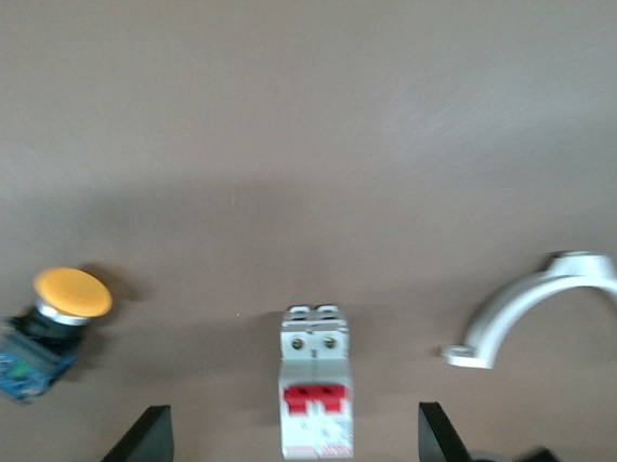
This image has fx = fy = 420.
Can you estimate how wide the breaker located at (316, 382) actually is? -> 1.4 in
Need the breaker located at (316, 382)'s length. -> 3.4 in
